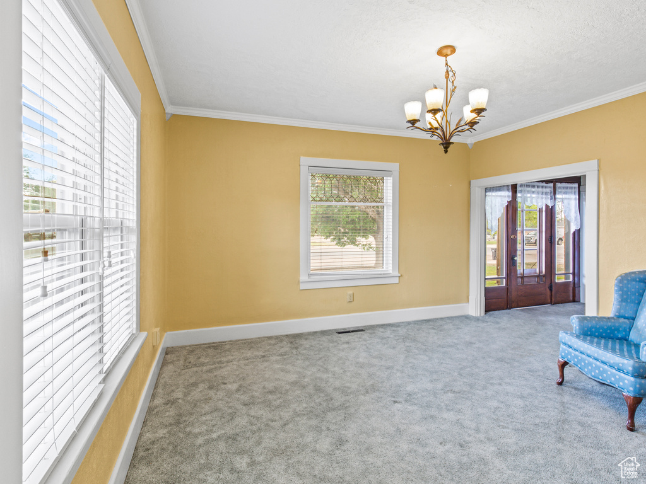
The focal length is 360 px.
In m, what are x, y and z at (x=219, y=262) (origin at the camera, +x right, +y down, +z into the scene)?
(-1.21, 0.24, 4.13)

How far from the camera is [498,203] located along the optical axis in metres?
5.71

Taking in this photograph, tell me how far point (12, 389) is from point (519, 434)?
2571 mm

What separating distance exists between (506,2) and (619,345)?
2.55 m

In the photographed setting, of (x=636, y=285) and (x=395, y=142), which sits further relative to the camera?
(x=395, y=142)

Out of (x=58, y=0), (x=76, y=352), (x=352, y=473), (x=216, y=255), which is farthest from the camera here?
(x=216, y=255)

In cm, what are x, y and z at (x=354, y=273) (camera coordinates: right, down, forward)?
(42, 42, 473)

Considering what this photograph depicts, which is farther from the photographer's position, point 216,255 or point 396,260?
point 396,260

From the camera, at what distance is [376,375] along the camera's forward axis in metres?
3.15

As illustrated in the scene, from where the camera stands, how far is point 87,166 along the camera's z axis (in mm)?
1419

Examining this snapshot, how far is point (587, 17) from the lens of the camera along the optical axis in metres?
2.25

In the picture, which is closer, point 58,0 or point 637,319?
point 58,0

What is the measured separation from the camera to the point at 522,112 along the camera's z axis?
4059mm

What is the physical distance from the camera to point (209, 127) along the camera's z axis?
4.07 meters

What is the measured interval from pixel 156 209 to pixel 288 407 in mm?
2087

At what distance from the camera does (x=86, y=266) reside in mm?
1556

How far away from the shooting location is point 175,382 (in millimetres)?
3006

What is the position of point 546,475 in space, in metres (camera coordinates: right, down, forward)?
(1.18, 1.23, 1.88)

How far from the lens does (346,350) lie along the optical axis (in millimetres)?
3779

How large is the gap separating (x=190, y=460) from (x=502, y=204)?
5526mm

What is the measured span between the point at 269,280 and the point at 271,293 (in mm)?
166

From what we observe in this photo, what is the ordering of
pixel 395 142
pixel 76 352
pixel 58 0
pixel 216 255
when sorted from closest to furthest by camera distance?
1. pixel 58 0
2. pixel 76 352
3. pixel 216 255
4. pixel 395 142

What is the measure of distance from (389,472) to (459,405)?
96cm
